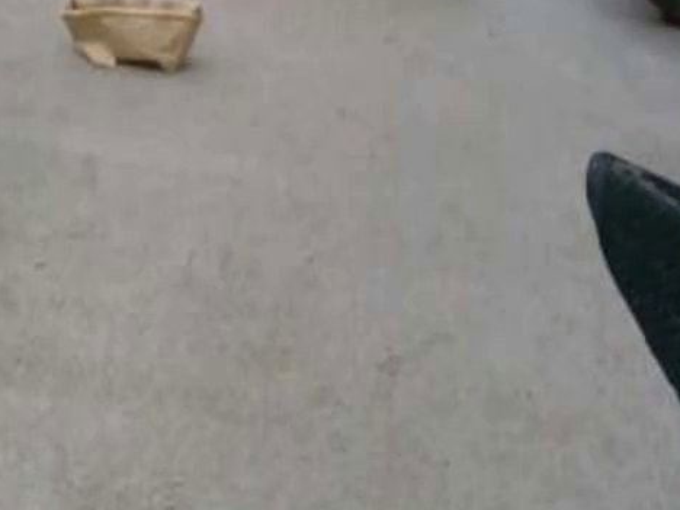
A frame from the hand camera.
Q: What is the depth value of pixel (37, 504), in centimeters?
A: 48.8 cm
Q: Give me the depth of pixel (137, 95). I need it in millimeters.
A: 936 mm
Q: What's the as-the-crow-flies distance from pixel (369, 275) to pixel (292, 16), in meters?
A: 0.588 m
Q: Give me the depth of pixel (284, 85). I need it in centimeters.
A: 102.7 cm
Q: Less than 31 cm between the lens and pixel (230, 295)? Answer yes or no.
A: No
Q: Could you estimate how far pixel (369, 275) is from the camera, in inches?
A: 29.2 in
